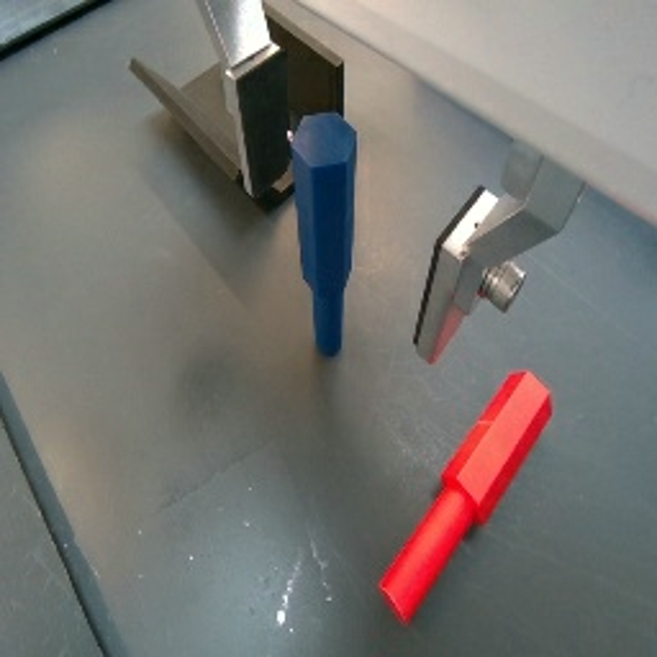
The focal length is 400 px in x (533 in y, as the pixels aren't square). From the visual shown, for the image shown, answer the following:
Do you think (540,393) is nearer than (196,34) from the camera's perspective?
Yes

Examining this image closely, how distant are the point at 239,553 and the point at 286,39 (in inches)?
9.22

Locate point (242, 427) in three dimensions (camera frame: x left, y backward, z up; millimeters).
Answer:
(39, -199, -37)

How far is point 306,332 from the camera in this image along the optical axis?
0.22 meters

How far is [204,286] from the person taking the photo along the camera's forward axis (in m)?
0.23

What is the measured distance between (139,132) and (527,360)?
0.933 feet

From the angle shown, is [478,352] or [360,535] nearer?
[360,535]

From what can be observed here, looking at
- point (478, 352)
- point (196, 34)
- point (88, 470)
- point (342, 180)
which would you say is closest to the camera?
point (342, 180)

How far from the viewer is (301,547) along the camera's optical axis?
176 millimetres

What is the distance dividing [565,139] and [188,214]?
0.24 m

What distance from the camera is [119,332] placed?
224mm

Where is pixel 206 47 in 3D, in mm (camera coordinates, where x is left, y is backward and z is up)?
(97, -338, 179)

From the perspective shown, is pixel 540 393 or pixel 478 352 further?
pixel 478 352

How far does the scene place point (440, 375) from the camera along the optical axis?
0.681ft

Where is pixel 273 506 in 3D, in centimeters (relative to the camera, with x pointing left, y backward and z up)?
(2.2, -18.3, -6.1)

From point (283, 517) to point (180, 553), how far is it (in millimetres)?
46

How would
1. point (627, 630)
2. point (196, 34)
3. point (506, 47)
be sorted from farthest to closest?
point (196, 34) → point (627, 630) → point (506, 47)

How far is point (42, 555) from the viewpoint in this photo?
0.17m

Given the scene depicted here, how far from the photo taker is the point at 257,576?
0.17m

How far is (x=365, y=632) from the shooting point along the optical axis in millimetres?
162

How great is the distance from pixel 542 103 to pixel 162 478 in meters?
0.19

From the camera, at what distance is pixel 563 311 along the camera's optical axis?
0.726 ft

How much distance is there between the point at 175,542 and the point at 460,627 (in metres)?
0.12
